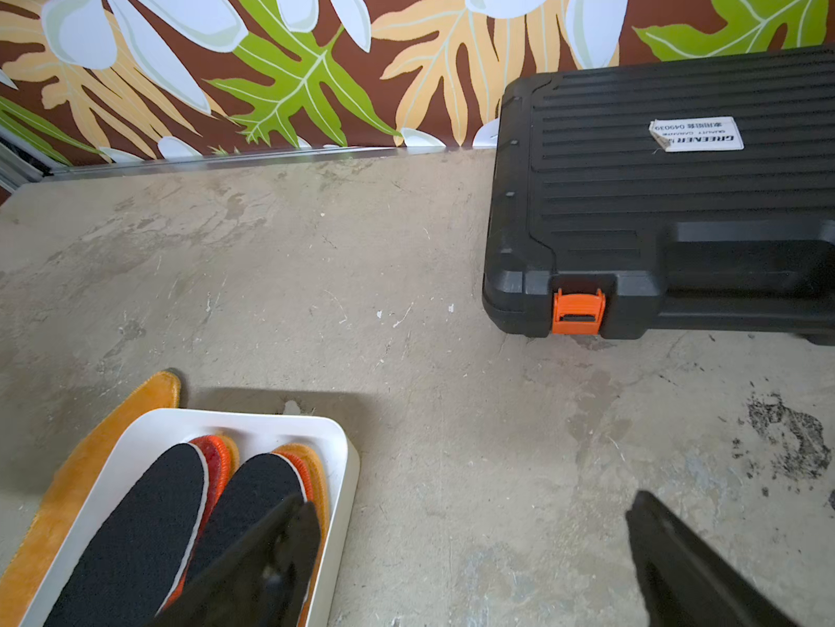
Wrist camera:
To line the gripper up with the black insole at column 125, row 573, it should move 23 cm left and 16 cm down.
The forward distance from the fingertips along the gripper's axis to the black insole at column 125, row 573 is 7 cm.
